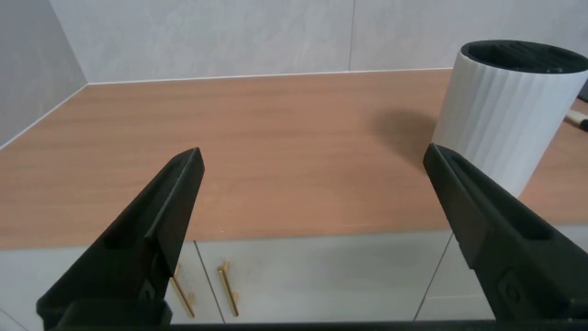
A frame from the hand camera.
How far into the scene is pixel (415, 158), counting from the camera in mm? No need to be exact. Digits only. 553
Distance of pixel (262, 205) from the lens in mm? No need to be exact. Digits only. 465
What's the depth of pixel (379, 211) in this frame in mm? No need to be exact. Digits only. 451
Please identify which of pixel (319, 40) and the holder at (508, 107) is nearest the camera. holder at (508, 107)
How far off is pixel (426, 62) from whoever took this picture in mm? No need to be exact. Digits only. 906
